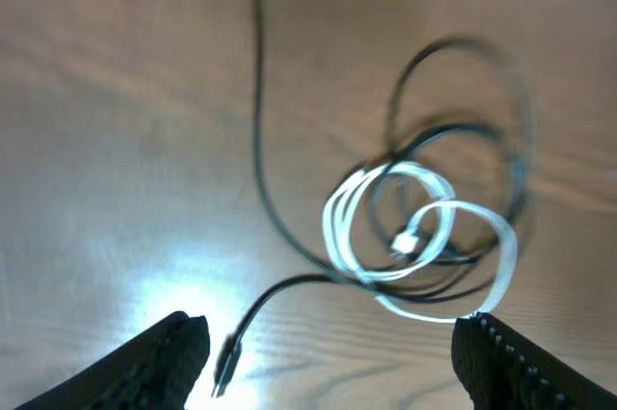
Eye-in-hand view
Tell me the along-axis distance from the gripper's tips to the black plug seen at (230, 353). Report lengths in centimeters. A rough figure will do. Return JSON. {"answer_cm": 15}
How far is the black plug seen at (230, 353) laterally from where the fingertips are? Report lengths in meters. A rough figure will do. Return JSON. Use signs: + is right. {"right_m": -0.08}
